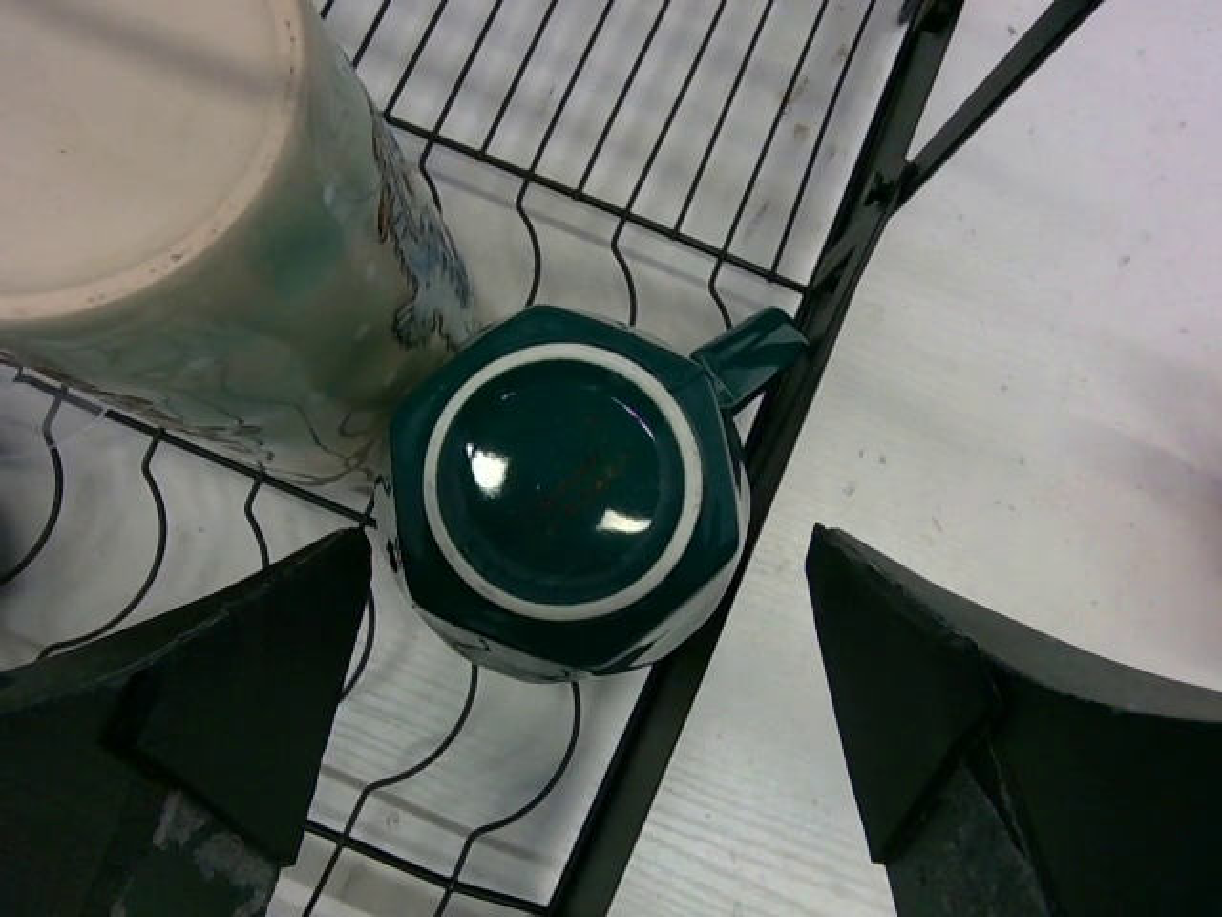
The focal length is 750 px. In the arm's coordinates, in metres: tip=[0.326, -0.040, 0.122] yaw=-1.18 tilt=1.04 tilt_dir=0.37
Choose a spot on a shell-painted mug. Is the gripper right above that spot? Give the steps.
Shell-painted mug: at (562, 507)
Spot straight below the gripper: (581, 587)
Offset right in the image ≈ -0.004 m
Offset up in the image ≈ 0.011 m
Image right, in the arm's axes = (cos(yaw), sin(yaw)) = (cos(-1.18), sin(-1.18)) = (0.381, -0.925)
Image up, in the arm's axes = (-sin(yaw), cos(yaw)) = (0.925, 0.381)
Move = offset right * image right + offset up * image up = -0.004 * (0.381, -0.925) + 0.011 * (0.925, 0.381) = (0.009, 0.008) m
Goal = tip + move = (0.326, -0.040) + (0.009, 0.008) = (0.335, -0.032) m
Length of the move = sqrt(0.009^2 + 0.008^2) = 0.012 m
Lined up (within 0.02 m)? 0.012 < 0.02, so yes
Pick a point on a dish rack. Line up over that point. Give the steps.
Dish rack: at (663, 167)
Spot straight below the gripper: (581, 587)
Offset right in the image ≈ 0.028 m
Offset up in the image ≈ 0.155 m
Image right, in the arm's axes = (cos(yaw), sin(yaw)) = (cos(-1.18), sin(-1.18)) = (0.381, -0.925)
Image up, in the arm's axes = (-sin(yaw), cos(yaw)) = (0.925, 0.381)
Move = offset right * image right + offset up * image up = 0.028 * (0.381, -0.925) + 0.155 * (0.925, 0.381) = (0.154, 0.033) m
Goal = tip + move = (0.326, -0.040) + (0.154, 0.033) = (0.480, -0.007) m
Length of the move = sqrt(0.154^2 + 0.033^2) = 0.157 m
Lined up before the move (within 0.02 m)? 0.157 >= 0.02, so no
